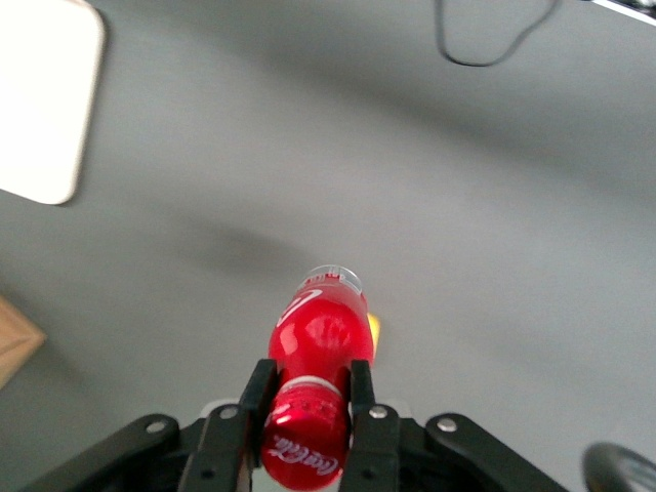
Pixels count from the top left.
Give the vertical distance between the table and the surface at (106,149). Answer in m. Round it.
It's 0.00 m up.
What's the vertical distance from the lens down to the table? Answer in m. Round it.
The camera is at 0.52 m.
